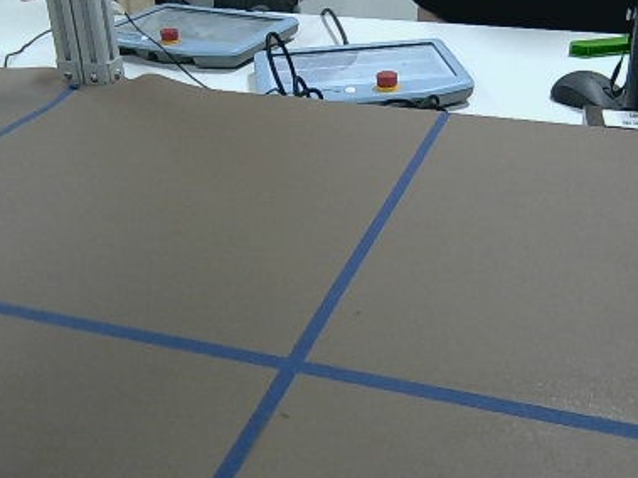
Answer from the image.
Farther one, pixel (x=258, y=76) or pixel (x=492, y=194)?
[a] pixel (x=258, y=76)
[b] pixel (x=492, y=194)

[a]

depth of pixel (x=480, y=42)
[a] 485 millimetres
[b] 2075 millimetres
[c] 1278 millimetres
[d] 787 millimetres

[c]

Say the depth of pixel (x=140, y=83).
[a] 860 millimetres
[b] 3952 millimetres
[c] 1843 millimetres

[a]

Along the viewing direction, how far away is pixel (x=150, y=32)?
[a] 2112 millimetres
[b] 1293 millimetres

[b]

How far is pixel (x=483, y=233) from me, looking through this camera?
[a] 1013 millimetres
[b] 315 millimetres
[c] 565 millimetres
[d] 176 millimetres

[c]

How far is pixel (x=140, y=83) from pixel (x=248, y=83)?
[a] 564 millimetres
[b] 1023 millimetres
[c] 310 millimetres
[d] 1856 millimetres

[c]

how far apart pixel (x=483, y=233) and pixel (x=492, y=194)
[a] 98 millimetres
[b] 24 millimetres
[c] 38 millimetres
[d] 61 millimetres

[d]

